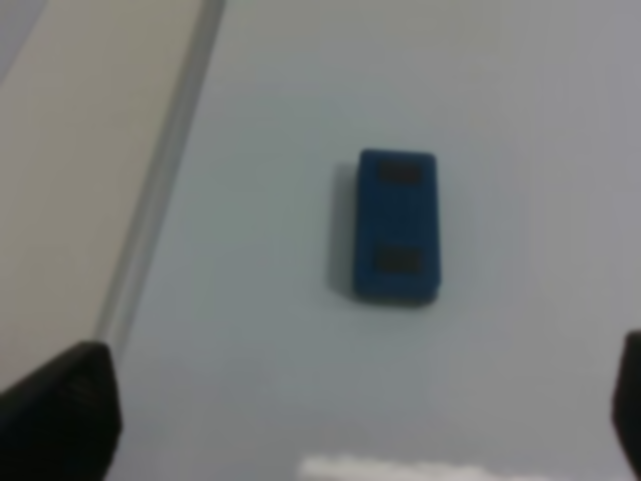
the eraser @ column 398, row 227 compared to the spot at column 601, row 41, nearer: the eraser @ column 398, row 227
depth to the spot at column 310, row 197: 40 cm
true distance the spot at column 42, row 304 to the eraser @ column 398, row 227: 27 cm
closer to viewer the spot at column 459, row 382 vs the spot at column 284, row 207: the spot at column 459, row 382
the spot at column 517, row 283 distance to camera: 37 cm
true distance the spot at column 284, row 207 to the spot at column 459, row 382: 18 cm
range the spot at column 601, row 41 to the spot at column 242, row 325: 43 cm
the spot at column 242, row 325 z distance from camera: 36 cm
